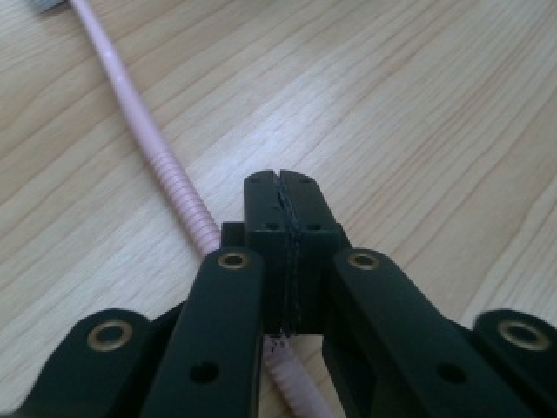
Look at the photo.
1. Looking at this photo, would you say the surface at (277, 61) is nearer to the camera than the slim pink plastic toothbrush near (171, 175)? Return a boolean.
False
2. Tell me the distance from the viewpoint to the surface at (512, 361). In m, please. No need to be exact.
In camera coordinates, the surface at (512, 361) has a depth of 0.06 m.
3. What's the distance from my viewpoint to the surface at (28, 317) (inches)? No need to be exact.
The camera sees the surface at (28, 317) at a depth of 4 in.
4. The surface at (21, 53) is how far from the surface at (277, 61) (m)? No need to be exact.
The 3D distance between the surface at (277, 61) and the surface at (21, 53) comes to 0.09 m.
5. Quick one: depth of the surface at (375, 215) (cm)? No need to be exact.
The surface at (375, 215) sits 12 cm from the camera.
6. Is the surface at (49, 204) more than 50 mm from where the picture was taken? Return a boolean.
True
